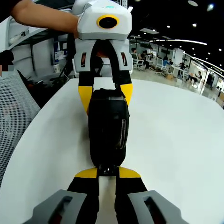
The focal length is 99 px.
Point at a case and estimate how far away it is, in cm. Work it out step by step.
Pixel: (108, 126)
Opposite edges: (89, 127), (128, 127)
Size in the image = 128 - 89 = 39 px
Real size ≈ 4.4 cm
Distance = focal length × real size / size in the image = 99 × 4.4 / 39 = 11.2 cm
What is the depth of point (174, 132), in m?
0.184
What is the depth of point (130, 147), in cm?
16.1
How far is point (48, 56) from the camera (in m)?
1.719
